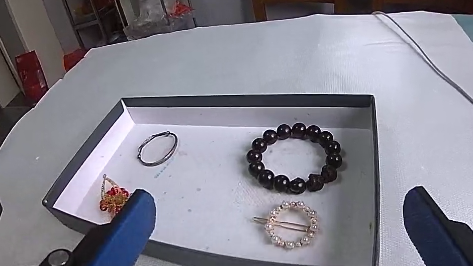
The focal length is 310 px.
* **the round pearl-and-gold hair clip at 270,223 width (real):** 40 mm.
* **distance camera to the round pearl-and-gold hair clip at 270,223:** 227 mm.
